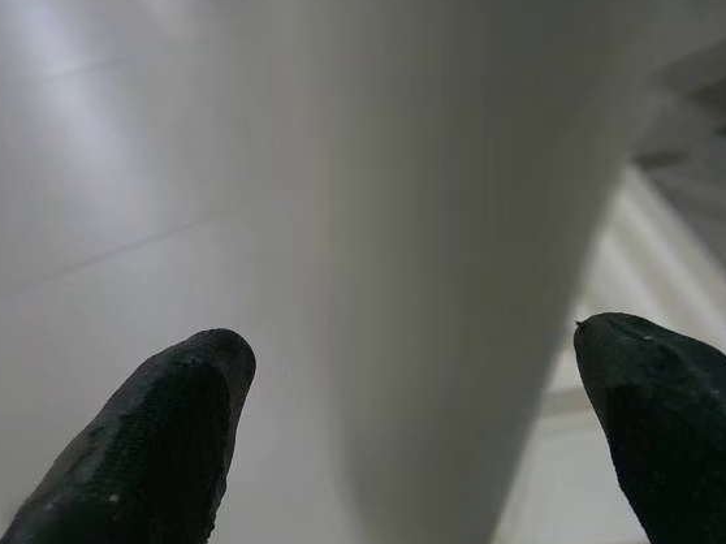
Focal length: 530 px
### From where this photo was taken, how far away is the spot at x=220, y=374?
8.8 cm

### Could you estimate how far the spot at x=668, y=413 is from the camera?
7.1 cm

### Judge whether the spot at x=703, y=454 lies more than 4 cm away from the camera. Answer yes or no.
Yes

